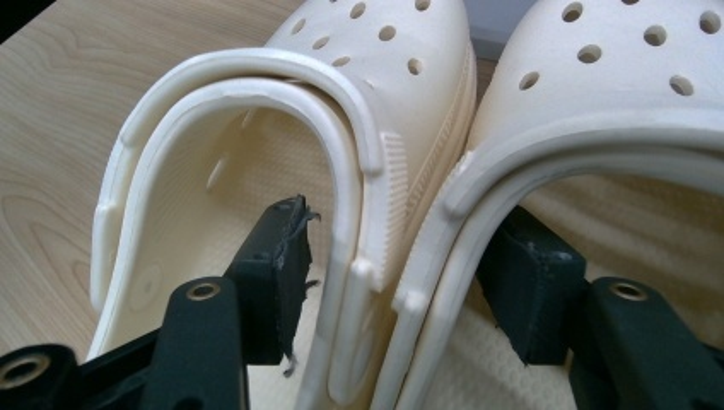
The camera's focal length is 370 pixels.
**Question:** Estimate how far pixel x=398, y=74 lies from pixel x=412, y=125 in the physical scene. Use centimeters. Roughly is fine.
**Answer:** 3 centimeters.

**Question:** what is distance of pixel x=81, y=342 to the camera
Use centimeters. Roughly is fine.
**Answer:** 18 centimeters.

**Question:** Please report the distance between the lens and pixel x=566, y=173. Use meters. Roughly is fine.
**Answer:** 0.07 meters.

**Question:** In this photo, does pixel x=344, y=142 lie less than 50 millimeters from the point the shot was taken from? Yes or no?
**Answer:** No.

